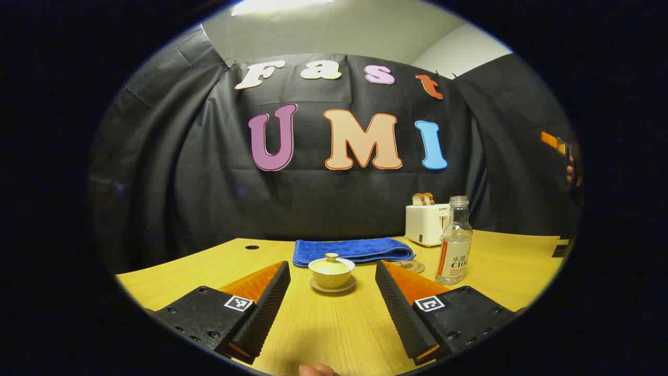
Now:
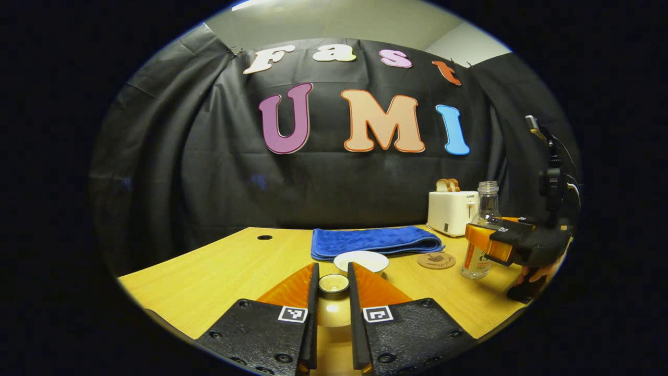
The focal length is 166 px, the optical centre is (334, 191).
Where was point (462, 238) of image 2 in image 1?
[436, 248]
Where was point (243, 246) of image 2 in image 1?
[232, 254]
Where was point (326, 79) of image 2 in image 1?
[311, 98]
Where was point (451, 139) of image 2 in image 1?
[429, 154]
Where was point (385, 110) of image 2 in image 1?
[364, 129]
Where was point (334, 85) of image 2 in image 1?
[318, 104]
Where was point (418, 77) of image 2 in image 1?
[400, 93]
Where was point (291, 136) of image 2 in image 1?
[277, 154]
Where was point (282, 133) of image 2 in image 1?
[268, 151]
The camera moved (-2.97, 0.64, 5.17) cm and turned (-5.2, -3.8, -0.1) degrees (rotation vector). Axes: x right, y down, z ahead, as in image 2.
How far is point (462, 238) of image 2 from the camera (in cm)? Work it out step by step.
Match in image 1: (436, 248)
Lens distortion: too large to triangulate
Depth ~ 38.6 cm
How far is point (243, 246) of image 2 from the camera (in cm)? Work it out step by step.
Match in image 1: (232, 254)
Lens distortion: too large to triangulate
Depth ~ 41.2 cm
